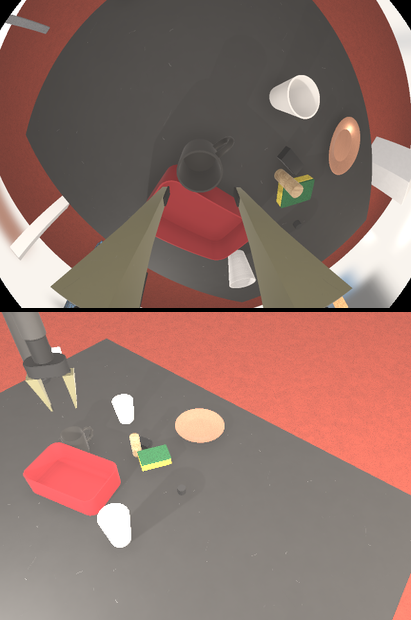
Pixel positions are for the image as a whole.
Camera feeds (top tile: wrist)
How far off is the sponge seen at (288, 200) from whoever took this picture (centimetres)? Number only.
30.7
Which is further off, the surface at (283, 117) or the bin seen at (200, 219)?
bin seen at (200, 219)
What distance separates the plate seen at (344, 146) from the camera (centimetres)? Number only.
30.1
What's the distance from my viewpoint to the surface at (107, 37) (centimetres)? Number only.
20.6
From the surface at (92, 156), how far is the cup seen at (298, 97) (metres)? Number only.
0.468
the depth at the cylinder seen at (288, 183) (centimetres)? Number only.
26.0
